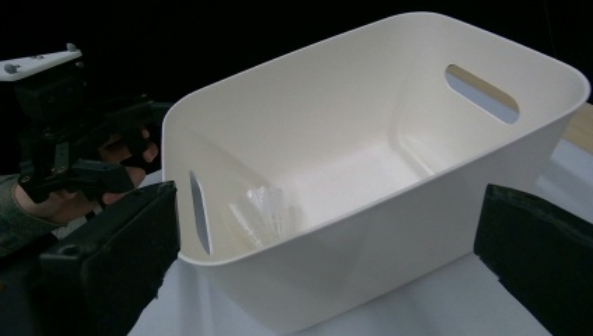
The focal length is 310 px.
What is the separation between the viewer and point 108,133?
0.951 feet

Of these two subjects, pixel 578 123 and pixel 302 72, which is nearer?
pixel 302 72

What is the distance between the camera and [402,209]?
160 mm

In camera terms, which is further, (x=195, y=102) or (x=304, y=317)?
(x=195, y=102)

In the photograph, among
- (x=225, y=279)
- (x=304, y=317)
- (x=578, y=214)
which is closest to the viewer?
(x=225, y=279)

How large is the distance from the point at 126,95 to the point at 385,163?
29.2 cm

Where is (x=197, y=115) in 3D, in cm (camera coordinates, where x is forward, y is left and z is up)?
(27.3, 8.8, 4.7)

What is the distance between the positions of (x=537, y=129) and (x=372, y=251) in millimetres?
109

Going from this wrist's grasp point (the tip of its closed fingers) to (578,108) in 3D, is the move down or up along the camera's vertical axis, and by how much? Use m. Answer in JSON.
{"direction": "up", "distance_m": 0.038}

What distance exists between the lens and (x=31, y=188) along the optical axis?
0.714 ft

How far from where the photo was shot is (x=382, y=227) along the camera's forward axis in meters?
0.17

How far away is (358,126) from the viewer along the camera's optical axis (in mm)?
352

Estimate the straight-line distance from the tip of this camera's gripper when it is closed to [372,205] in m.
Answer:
0.05

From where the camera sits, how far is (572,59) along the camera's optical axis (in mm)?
970

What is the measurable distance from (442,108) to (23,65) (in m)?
0.37

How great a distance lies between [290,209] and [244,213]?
0.170ft

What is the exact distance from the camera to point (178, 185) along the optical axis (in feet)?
0.70

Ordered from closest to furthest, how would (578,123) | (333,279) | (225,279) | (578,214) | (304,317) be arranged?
1. (225,279)
2. (333,279)
3. (304,317)
4. (578,214)
5. (578,123)

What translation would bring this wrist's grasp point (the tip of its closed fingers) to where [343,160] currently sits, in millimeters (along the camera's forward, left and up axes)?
(255, -48, 16)

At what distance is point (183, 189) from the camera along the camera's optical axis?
22.0 centimetres

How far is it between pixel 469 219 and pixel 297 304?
0.13 m

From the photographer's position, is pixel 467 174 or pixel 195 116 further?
pixel 195 116

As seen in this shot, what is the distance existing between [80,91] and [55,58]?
33 mm

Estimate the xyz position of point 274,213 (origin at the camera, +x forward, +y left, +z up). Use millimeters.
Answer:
(334, 23, -50)

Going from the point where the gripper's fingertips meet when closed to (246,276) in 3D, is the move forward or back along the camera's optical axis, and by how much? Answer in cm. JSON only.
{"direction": "forward", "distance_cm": 4.3}

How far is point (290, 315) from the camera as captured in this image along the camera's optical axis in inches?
8.36

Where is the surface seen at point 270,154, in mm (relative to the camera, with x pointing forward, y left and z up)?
(333, 28, 14)
